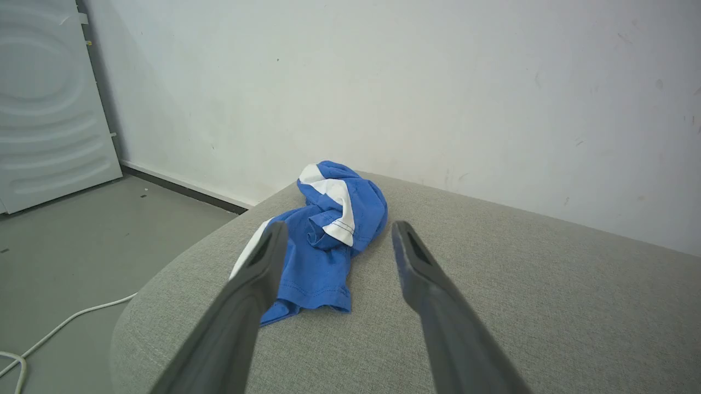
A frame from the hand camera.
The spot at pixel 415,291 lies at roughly 8 centimeters from the camera.
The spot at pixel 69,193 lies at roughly 112 centimeters from the camera.
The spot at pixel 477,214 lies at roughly 43 centimeters from the camera.
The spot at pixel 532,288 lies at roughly 29 centimeters from the camera.
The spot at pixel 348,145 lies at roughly 77 centimeters from the camera.
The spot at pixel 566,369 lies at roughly 22 centimeters from the camera.
